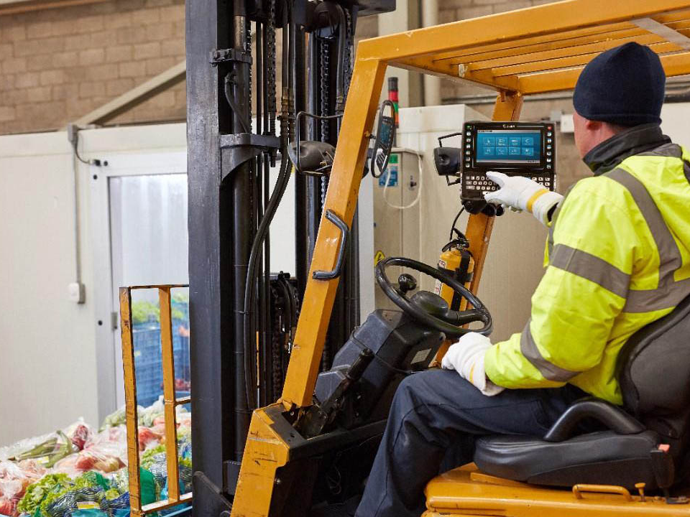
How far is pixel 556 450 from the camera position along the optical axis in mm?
2332

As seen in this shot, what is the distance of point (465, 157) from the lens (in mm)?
3006

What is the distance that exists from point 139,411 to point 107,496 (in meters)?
1.63

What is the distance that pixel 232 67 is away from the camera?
3500 mm

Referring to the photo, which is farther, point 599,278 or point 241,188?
point 241,188

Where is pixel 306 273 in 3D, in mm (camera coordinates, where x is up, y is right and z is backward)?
(-72, -177, -3941)

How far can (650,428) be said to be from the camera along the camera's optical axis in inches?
90.6

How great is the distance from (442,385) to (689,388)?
703 millimetres

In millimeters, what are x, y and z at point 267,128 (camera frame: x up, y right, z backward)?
(559, -332, -3672)

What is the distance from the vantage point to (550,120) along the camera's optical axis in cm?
809

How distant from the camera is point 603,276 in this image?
2122 millimetres

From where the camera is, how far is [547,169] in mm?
2978

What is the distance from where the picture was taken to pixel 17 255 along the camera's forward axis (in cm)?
792

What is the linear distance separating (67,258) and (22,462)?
299 cm

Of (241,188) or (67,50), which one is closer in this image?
(241,188)

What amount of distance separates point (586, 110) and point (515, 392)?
0.84 m

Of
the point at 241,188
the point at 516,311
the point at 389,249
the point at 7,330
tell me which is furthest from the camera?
the point at 7,330

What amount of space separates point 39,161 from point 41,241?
28.5 inches

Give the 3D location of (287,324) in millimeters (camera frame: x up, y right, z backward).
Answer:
(-291, -249, -3731)

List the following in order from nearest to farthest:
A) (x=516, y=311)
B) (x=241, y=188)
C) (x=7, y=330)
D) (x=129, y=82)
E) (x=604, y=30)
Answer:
(x=604, y=30) < (x=241, y=188) < (x=516, y=311) < (x=7, y=330) < (x=129, y=82)

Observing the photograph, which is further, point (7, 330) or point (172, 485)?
point (7, 330)

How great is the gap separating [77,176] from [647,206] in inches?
248

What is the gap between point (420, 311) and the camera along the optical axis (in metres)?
2.84
